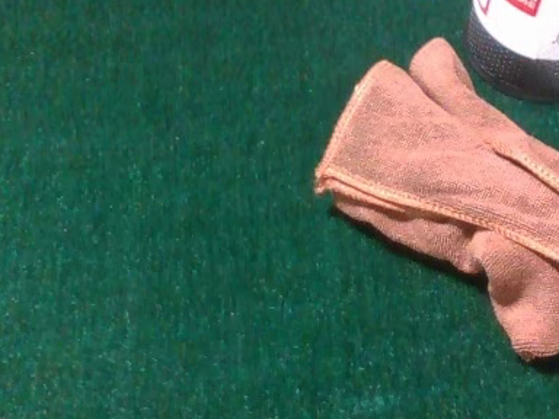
Looking through the camera, the spot at pixel (524, 67) is about 17 in away.
The photo places the spot at pixel (210, 195) at a depth of 17 in.
The spot at pixel (466, 213) sits 15 in from the camera.
